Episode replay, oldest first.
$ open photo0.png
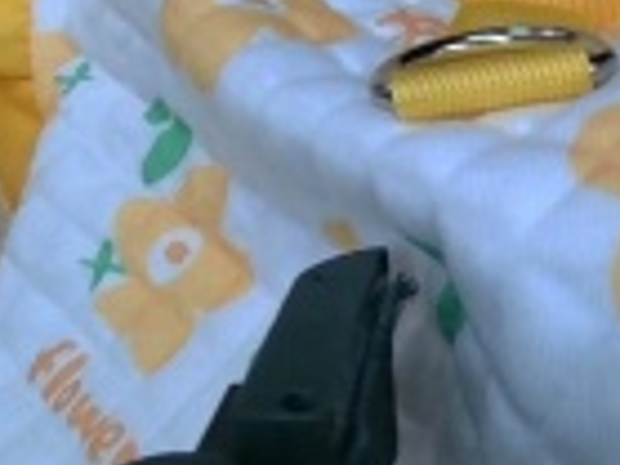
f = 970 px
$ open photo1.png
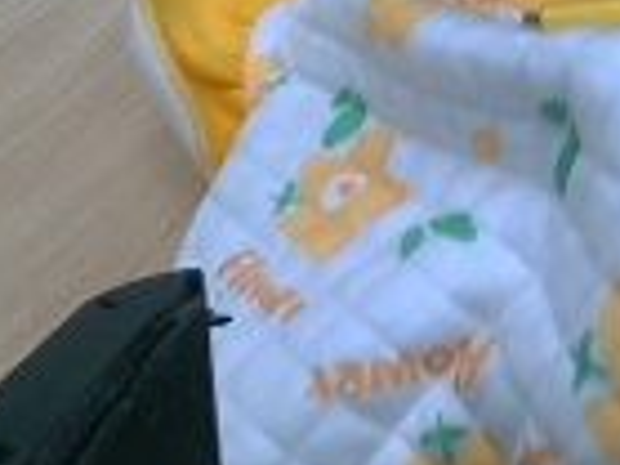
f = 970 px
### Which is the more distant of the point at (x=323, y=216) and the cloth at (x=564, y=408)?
the point at (x=323, y=216)

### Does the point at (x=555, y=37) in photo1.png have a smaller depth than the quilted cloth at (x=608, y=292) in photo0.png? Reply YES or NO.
NO

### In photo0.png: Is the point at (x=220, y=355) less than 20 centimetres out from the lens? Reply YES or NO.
YES

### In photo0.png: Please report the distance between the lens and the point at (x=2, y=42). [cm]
roughly 17.8 centimetres

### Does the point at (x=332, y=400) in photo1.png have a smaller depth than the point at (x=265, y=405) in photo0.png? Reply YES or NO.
NO

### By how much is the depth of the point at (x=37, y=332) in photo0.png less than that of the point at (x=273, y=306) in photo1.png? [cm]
2.4 centimetres

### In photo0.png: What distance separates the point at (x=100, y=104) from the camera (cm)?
roughly 16.3 centimetres

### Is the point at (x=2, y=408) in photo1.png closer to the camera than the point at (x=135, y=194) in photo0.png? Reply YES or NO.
YES

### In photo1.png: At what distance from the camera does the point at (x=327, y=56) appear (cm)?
roughly 20.4 centimetres

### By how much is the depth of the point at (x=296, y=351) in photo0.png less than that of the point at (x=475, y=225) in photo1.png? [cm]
7.0 centimetres

